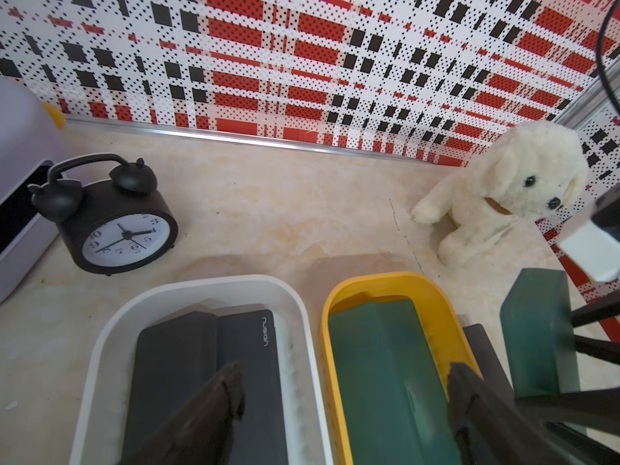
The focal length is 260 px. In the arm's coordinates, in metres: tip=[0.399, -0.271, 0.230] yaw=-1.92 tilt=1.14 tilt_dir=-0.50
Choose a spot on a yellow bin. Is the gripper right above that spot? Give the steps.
Yellow bin: at (382, 288)
Where the gripper would land: (278, 416)
Offset right in the picture ≈ 0.105 m
Offset up in the picture ≈ 0.122 m
Picture right, in the arm's axes = (cos(yaw), sin(yaw)) = (cos(-1.92), sin(-1.92)) = (-0.342, -0.940)
Picture up, in the arm's axes = (-sin(yaw), cos(yaw)) = (0.940, -0.342)
Move = offset right × picture right + offset up × picture up = 0.105 × (-0.342, -0.940) + 0.122 × (0.940, -0.342) = (0.079, -0.140) m
Target = tip + move = (0.399, -0.271) + (0.079, -0.140) = (0.478, -0.411) m
Length of the move = √(0.079² + (-0.140)²) = 0.161 m
Lined up (within 0.02 m)? 0.161 ≥ 0.02, so no
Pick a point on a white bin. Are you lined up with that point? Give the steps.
White bin: at (248, 293)
Where the gripper would land: (278, 416)
Offset right in the picture ≈ -0.047 m
Offset up in the picture ≈ 0.096 m
Picture right, in the arm's axes = (cos(yaw), sin(yaw)) = (cos(-1.92), sin(-1.92)) = (-0.342, -0.940)
Picture up, in the arm's axes = (-sin(yaw), cos(yaw)) = (0.940, -0.342)
Move = offset right × picture right + offset up × picture up = -0.047 × (-0.342, -0.940) + 0.096 × (0.940, -0.342) = (0.106, 0.011) m
Target = tip + move = (0.399, -0.271) + (0.106, 0.011) = (0.505, -0.260) m
Length of the move = √(0.106² + 0.011²) = 0.107 m
Lined up (within 0.02 m)? 0.107 ≥ 0.02, so no
